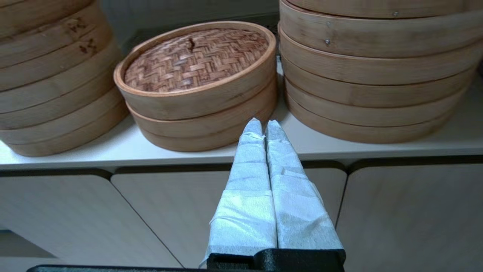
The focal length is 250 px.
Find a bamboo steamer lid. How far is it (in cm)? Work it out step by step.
Pixel: (195, 71)
Endpoints: (119, 88), (274, 53)
Apparent span = √((274 - 119)² + (88 - 53)²) = 159 px
Physical span ≈ 23.4 cm
Depth = focal length · physical span / apparent span = 250 · 23.4 / 159 = 36.8 cm
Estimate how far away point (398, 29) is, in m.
0.243
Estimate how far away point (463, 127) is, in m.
0.347
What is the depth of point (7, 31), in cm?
31.3
